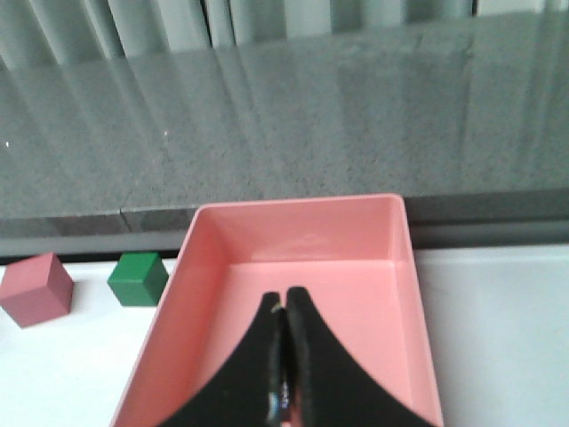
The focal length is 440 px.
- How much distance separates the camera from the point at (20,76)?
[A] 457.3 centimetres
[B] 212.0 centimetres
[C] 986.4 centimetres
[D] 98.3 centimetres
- D
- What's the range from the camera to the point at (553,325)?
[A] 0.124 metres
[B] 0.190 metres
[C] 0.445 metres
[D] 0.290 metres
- C
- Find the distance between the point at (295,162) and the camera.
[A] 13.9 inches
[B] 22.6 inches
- B
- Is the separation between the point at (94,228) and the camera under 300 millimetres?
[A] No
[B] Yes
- A
